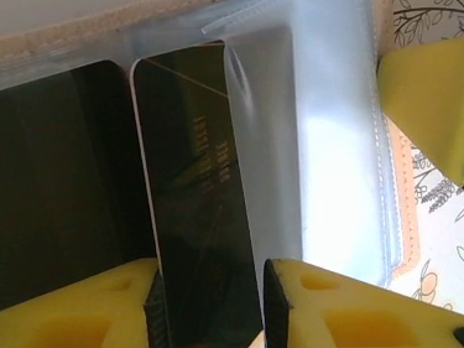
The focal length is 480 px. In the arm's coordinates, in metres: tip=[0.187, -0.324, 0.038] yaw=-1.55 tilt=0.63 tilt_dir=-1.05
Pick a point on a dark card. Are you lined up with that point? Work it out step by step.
Dark card: pixel (199, 202)
Where the gripper would land if it went straight down: (215, 277)
Offset right in the image ≈ -0.002 m
Offset up in the image ≈ 0.016 m
Image right, in the arm's axes = (cos(yaw), sin(yaw)) = (cos(-1.55), sin(-1.55)) = (0.021, -1.000)
Image up, in the arm's axes = (-sin(yaw), cos(yaw)) = (1.000, 0.021)
Move = offset right × image right + offset up × image up = -0.002 × (0.021, -1.000) + 0.016 × (1.000, 0.021) = (0.016, 0.002) m
New position = tip + move = (0.187, -0.324) + (0.016, 0.002) = (0.203, -0.322) m
Length of the move = √(0.016² + 0.002²) = 0.016 m
Lined up (within 0.02 m)? 0.016 < 0.02, so yes
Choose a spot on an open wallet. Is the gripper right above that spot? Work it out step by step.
Open wallet: pixel (317, 140)
Where the gripper would land if it went straight down: (215, 277)
Offset right in the image ≈ 0.044 m
Offset up in the image ≈ 0.018 m
Image right, in the arm's axes = (cos(yaw), sin(yaw)) = (cos(-1.55), sin(-1.55)) = (0.021, -1.000)
Image up, in the arm's axes = (-sin(yaw), cos(yaw)) = (1.000, 0.021)
Move = offset right × image right + offset up × image up = 0.044 × (0.021, -1.000) + 0.018 × (1.000, 0.021) = (0.019, -0.044) m
New position = tip + move = (0.187, -0.324) + (0.019, -0.044) = (0.206, -0.368) m
Length of the move = √(0.019² + (-0.044)²) = 0.048 m
Lined up (within 0.02 m)? 0.048 ≥ 0.02, so no
